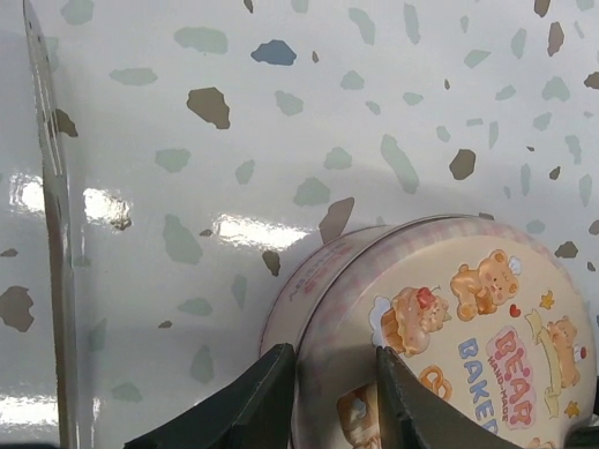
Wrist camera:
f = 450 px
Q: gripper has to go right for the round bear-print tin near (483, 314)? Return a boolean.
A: True
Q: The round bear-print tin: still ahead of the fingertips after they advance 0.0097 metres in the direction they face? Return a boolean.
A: True
